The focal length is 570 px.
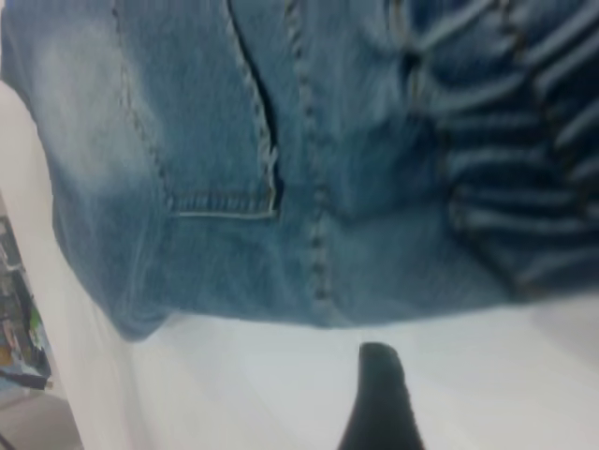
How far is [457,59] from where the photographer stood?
0.144m

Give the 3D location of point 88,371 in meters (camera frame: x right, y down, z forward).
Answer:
(-0.245, 0.168, 0.684)

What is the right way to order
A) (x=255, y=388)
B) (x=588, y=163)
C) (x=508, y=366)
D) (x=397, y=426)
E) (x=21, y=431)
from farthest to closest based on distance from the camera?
1. (x=21, y=431)
2. (x=255, y=388)
3. (x=508, y=366)
4. (x=588, y=163)
5. (x=397, y=426)

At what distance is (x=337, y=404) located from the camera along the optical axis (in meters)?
0.239

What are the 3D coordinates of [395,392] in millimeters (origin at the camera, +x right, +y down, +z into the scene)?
(18, 29, 101)

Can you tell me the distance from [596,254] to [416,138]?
0.055 meters

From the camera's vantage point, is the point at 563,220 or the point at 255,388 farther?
the point at 255,388

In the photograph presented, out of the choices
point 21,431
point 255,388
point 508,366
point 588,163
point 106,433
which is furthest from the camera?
point 21,431

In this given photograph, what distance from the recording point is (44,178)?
59.0 centimetres

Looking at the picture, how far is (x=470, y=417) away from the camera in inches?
6.90

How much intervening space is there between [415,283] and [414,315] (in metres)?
0.011

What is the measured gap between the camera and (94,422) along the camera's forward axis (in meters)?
0.735

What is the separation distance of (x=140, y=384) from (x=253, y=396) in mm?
221

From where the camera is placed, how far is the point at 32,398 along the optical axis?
2989 millimetres

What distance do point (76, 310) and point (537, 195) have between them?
0.595 meters

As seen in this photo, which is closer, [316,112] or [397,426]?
[397,426]

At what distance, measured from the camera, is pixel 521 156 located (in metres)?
0.140

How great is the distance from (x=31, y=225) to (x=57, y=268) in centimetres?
10.5

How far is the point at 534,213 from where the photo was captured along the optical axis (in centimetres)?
14.1

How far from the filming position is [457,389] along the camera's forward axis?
177 mm

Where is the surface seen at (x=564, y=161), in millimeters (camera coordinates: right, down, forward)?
(62, -16, 132)

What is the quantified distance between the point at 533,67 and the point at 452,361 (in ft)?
0.294

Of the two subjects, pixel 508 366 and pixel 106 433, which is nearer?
pixel 508 366
